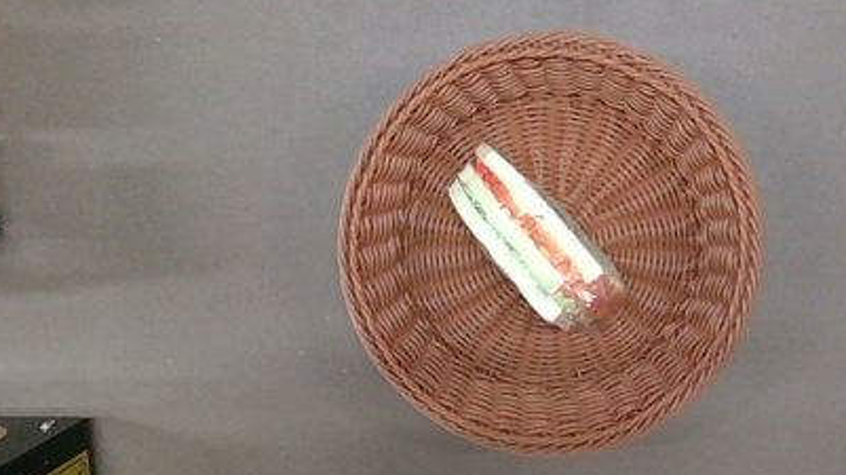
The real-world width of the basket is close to 29.0 cm.
